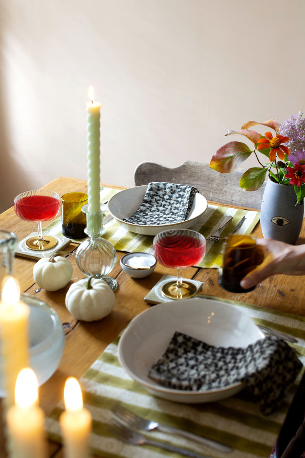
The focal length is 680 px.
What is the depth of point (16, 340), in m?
0.701
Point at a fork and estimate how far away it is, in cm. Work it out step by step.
Location: (163, 428)
Opposite edges: (111, 410), (231, 450)
Size in the image = sqrt((231 - 111)^2 + (450 - 410)^2) = 126 px
Actual size ≈ 17.7 cm
Depth = focal length * actual size / size in the image = 680 * 17.7 / 126 = 95.5 cm
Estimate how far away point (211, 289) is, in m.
1.270
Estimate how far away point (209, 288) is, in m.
1.275
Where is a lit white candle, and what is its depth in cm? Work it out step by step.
Location: (93, 153)
Opposite edges: (91, 86), (94, 211)
Size in the image = sqrt((94 - 91)^2 + (211 - 86)^2) = 125 px
Actual size ≈ 21.4 cm
Depth = focal length * actual size / size in the image = 680 * 21.4 / 125 = 116.4 cm
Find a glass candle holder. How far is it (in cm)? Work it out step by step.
Location: (96, 250)
Opposite edges: (87, 205), (113, 290)
Size in the image = sqrt((113 - 87)^2 + (290 - 205)^2) = 89 px
Actual size ≈ 16.2 cm
Depth = focal length * actual size / size in the image = 680 * 16.2 / 89 = 123.8 cm
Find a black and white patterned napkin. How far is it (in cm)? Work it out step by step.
Location: (163, 204)
Opposite edges: (124, 220), (197, 190)
Size in the image = sqrt((197 - 124)^2 + (220 - 190)^2) = 79 px
Actual size ≈ 18.6 cm
Depth = focal length * actual size / size in the image = 680 * 18.6 / 79 = 160.1 cm
